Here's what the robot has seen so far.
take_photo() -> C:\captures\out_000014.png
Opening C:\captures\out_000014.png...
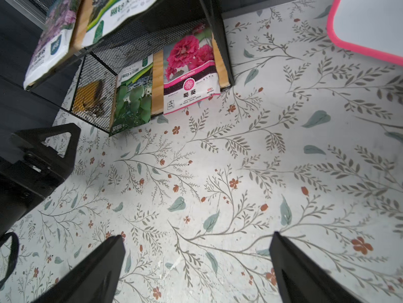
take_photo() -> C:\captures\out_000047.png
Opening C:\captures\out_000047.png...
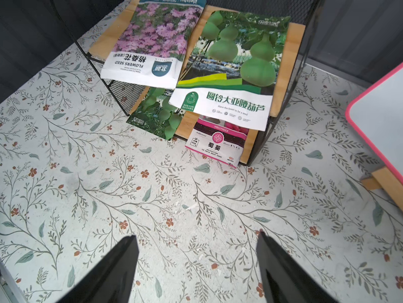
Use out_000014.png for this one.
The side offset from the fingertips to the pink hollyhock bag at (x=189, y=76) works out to 2 centimeters left.
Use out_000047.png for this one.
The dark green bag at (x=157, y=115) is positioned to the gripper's left.
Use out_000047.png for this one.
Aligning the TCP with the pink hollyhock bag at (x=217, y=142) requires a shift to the right.
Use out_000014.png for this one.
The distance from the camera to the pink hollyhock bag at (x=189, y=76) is 33 centimeters.
